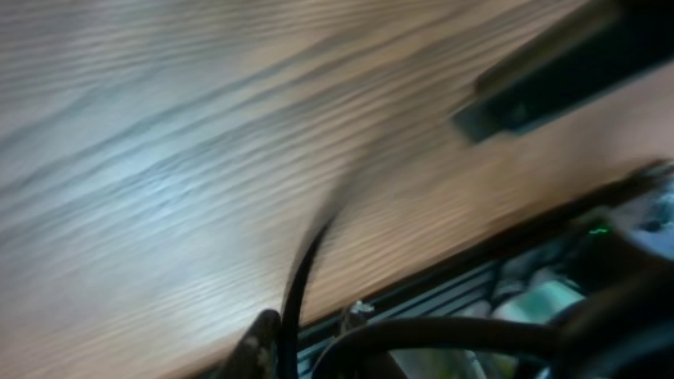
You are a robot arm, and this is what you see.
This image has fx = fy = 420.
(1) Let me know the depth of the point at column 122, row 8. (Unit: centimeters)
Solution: 13.8cm
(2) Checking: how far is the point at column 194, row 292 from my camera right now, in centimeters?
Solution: 23.2cm
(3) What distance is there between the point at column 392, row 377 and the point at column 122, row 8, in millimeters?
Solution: 143mm
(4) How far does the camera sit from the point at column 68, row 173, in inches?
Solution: 6.3in
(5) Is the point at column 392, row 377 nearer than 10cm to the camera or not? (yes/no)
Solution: Yes
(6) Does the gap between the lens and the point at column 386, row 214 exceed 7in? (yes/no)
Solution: Yes
